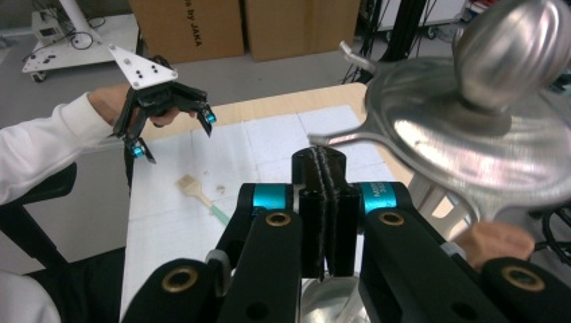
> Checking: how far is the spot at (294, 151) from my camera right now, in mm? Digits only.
624
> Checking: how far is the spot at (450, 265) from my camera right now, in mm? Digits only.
55
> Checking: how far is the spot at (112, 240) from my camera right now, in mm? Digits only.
1152
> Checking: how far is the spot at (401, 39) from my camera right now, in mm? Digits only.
1332
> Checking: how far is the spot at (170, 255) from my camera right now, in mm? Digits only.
479
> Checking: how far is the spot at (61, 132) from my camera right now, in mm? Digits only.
497
